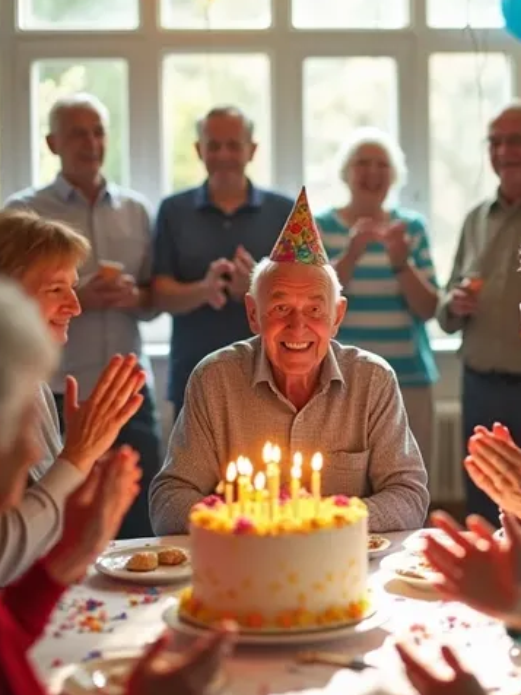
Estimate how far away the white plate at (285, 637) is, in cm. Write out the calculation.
Edge pixels: (161, 617), (378, 626)
Real size ≈ 32.6 cm
Apparent size = √((378 - 161)² + (626 - 617)²) = 217 px
Focal length ≈ 1320 px
Distance from the camera = focal length × real size / apparent size = 1320 × 32.6 / 217 = 198.3 cm
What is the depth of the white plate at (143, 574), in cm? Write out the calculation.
Edge pixels: (95, 564), (190, 563)
Real size ≈ 17.2 cm
Apparent size = √((190 - 95)² + (564 - 563)²) = 95 px
Distance from the camera = focal length × real size / apparent size = 1320 × 17.2 / 95 = 239.0 cm
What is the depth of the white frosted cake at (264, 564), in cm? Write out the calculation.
Edge pixels: (191, 564), (367, 564)
Real size ≈ 26.7 cm
Apparent size = 367 - 191 = 176 px
Distance from the camera = focal length × real size / apparent size = 1320 × 26.7 / 176 = 200.2 cm
